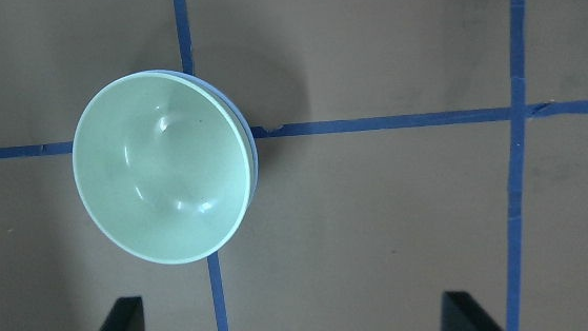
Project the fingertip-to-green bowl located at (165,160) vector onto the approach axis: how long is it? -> 244 mm.
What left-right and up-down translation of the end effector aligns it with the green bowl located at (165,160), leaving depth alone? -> Left by 85 mm / up by 4 mm.
